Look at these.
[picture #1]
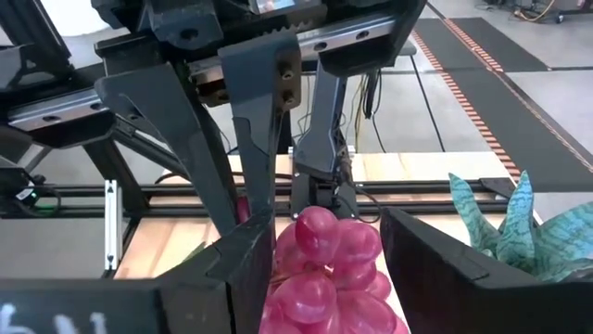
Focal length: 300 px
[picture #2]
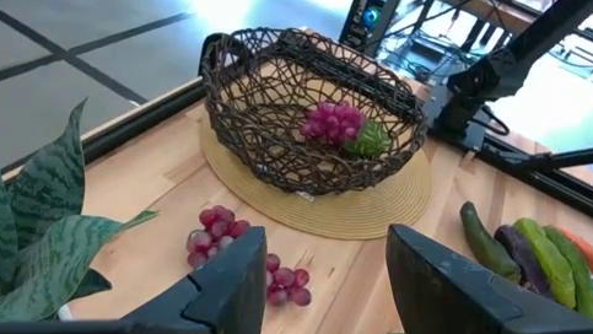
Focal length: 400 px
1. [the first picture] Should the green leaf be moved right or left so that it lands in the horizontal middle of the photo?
left
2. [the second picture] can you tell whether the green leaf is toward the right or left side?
left
